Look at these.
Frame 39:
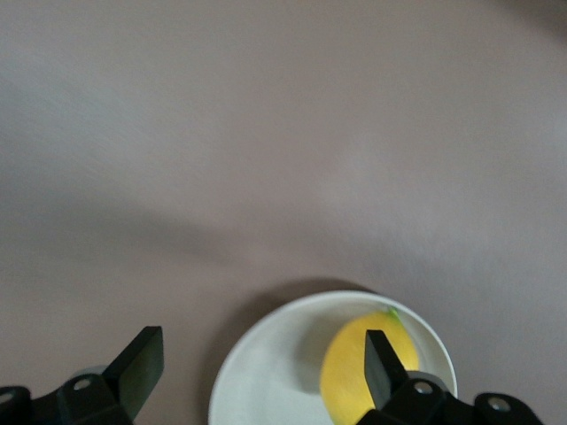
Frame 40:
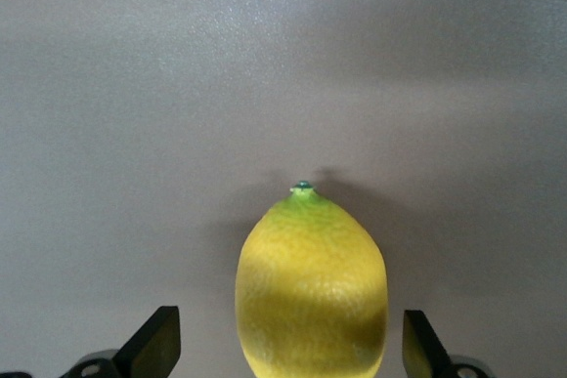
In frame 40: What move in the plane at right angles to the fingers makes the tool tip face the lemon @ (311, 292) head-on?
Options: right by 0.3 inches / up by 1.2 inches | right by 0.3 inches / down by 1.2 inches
right by 0.3 inches / up by 1.2 inches
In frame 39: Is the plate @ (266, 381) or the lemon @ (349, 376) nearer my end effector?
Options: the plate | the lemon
the lemon
